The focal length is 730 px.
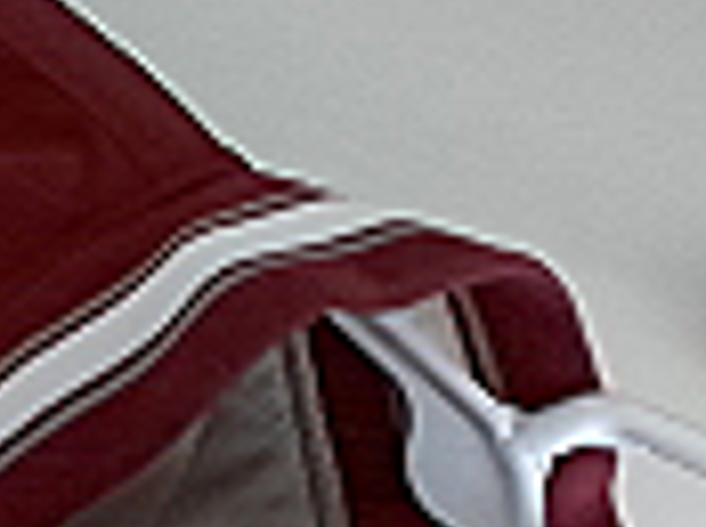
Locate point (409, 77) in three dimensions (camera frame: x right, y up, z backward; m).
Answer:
(0.020, 0.068, -0.271)

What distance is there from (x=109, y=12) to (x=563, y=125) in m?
0.181

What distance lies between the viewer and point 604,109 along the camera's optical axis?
262 millimetres

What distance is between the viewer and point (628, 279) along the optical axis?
24.0 centimetres

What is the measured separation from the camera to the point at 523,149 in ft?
0.847

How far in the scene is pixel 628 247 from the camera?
0.244 metres

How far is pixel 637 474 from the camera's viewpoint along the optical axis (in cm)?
22.1

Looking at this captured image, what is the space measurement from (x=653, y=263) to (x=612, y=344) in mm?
31

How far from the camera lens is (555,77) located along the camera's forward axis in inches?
10.55

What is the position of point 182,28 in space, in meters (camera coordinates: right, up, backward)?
(-0.067, 0.093, -0.283)

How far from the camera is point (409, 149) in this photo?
0.853ft

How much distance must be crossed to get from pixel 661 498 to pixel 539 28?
16.6cm

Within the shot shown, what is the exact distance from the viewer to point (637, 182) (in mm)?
252

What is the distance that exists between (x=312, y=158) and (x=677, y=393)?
139mm

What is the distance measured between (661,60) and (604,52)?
1.9 centimetres

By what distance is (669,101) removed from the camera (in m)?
0.262

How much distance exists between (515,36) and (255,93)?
0.097 metres

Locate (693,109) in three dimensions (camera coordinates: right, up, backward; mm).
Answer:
(115, 52, -261)
